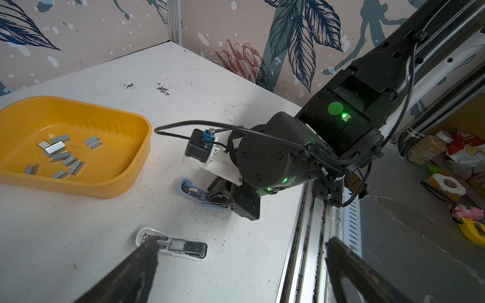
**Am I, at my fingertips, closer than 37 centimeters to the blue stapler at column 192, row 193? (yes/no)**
yes

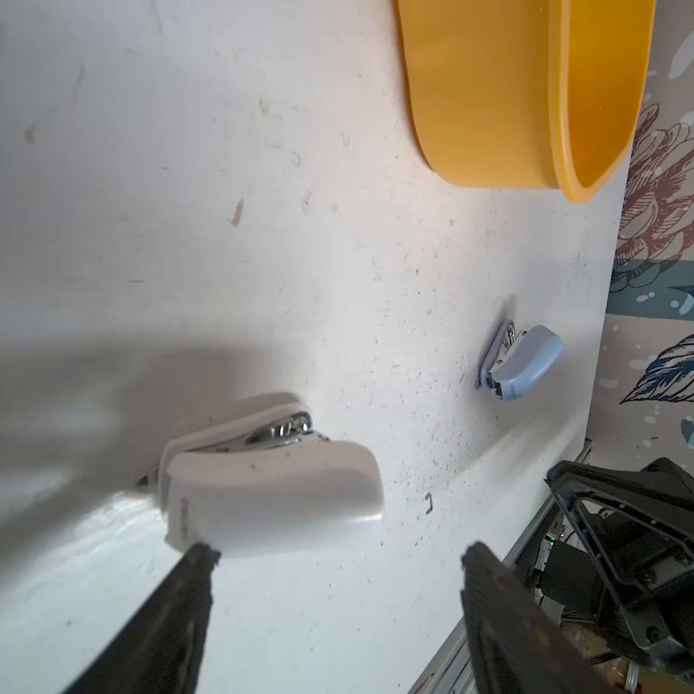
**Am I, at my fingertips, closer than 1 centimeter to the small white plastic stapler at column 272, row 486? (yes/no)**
no

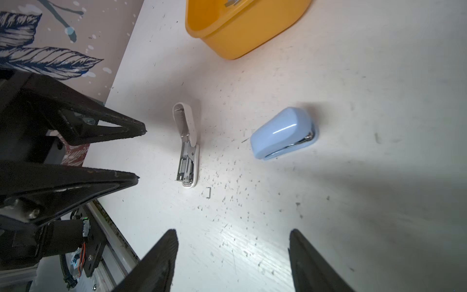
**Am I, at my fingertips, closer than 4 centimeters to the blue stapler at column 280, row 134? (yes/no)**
no

